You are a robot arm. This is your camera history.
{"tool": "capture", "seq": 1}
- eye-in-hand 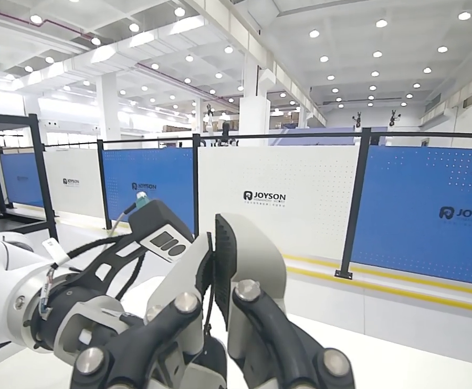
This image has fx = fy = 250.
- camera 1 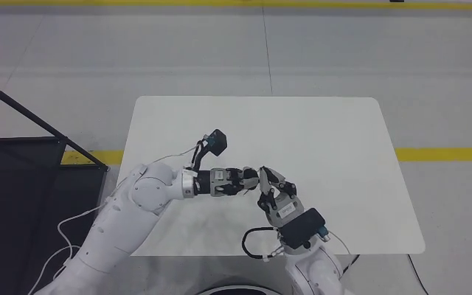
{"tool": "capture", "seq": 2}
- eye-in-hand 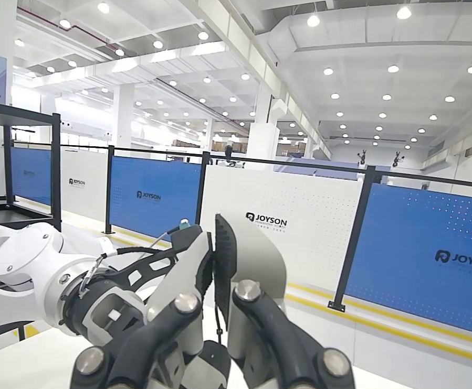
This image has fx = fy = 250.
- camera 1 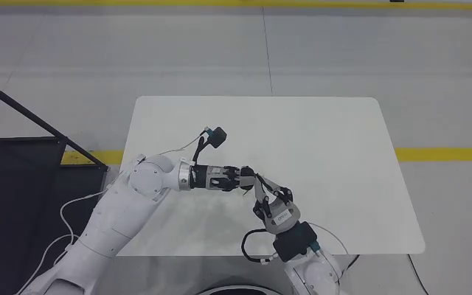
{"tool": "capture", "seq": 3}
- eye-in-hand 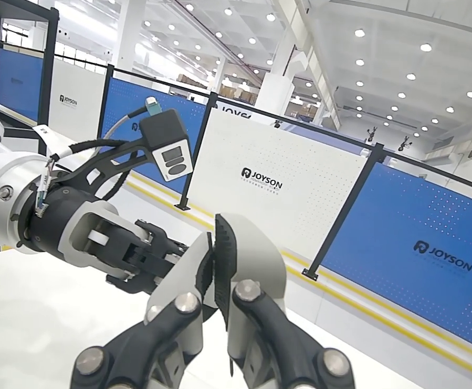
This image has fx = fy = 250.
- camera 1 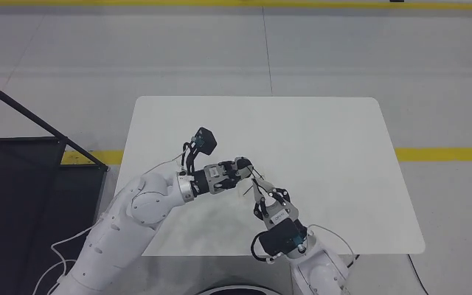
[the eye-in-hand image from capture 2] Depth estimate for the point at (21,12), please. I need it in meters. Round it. about 3.7 metres
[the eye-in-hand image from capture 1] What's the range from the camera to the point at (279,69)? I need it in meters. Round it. about 5.8 metres
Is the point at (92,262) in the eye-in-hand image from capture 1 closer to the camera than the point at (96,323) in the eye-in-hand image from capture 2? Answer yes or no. no
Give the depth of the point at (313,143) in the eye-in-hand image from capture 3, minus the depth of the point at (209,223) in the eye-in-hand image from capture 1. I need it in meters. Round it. -0.4 metres
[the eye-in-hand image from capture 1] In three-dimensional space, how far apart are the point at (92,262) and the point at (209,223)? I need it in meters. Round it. about 2.1 metres
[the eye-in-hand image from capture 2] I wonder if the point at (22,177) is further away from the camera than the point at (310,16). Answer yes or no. no
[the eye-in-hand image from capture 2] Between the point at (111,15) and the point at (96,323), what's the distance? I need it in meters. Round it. about 5.2 metres
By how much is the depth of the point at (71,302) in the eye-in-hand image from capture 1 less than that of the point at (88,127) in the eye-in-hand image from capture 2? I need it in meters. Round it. 5.6 metres
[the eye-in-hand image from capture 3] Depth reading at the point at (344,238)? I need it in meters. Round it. about 1.9 metres
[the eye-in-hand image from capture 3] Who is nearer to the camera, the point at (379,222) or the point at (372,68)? the point at (379,222)
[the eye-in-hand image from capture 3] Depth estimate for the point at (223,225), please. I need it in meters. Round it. about 0.1 metres
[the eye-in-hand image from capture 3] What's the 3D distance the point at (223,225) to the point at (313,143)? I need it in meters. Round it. about 1.9 metres
